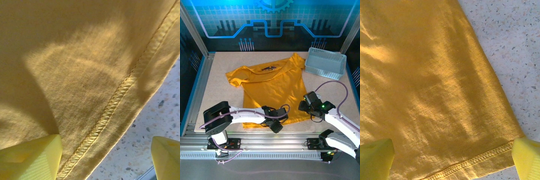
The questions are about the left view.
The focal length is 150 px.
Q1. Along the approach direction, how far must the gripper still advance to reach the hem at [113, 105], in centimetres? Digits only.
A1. 1.1

